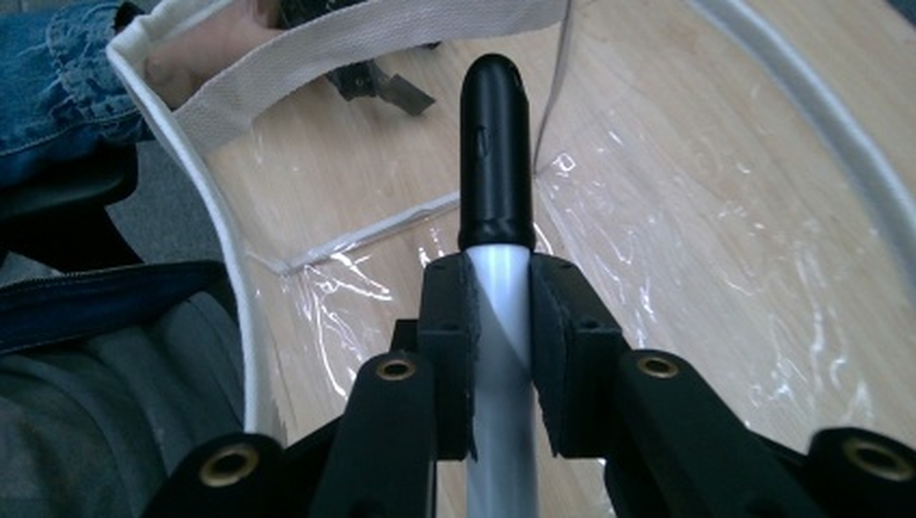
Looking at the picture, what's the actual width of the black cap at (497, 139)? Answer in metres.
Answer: around 0.019 m
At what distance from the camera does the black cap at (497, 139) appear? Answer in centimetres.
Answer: around 12.2 cm
